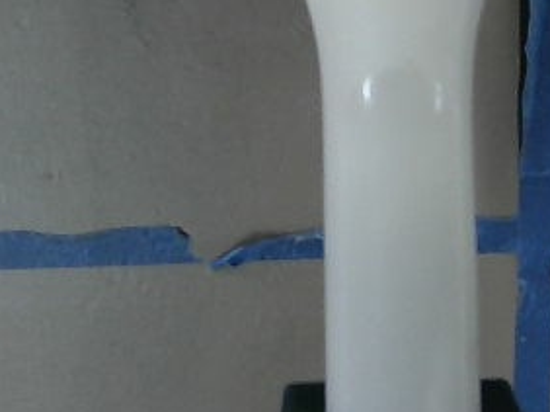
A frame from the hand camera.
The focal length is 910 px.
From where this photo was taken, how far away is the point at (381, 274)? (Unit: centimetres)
14.0
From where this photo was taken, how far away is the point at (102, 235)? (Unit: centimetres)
22.1
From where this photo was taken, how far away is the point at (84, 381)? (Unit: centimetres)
23.7
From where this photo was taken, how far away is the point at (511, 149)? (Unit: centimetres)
20.7
